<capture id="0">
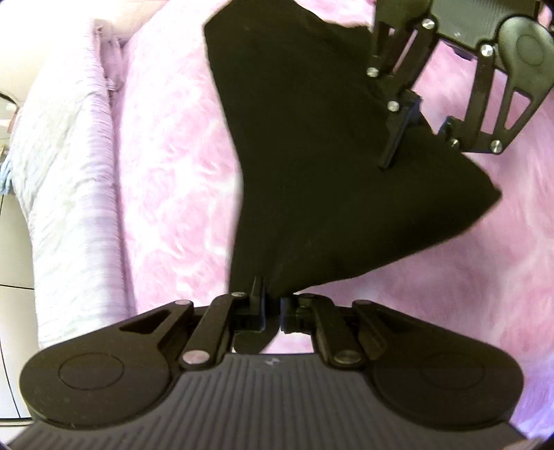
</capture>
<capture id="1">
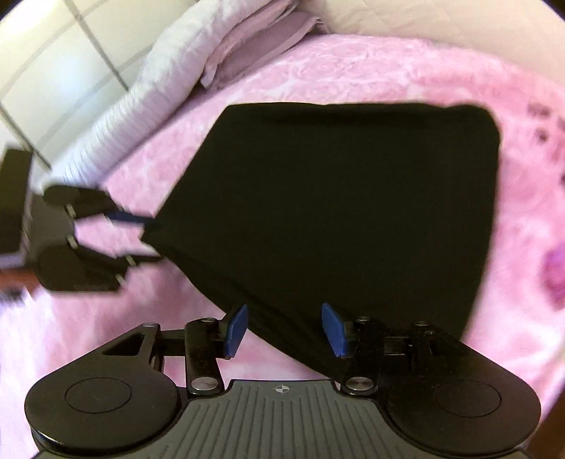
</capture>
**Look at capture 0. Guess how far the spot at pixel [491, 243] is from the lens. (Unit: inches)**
8.8 inches

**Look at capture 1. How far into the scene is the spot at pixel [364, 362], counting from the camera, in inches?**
2.5 inches

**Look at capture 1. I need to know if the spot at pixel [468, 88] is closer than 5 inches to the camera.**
no

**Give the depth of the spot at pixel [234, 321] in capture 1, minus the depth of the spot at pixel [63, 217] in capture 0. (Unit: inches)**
-14.6 inches

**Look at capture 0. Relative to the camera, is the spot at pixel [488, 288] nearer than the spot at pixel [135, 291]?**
yes

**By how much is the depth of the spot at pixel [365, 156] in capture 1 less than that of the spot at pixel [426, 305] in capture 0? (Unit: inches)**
2.3 inches

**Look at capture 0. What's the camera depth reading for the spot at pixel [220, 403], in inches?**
1.9 inches

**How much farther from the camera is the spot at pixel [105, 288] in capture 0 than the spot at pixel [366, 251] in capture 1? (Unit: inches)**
9.7 inches

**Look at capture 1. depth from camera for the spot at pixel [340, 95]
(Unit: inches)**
12.9 inches

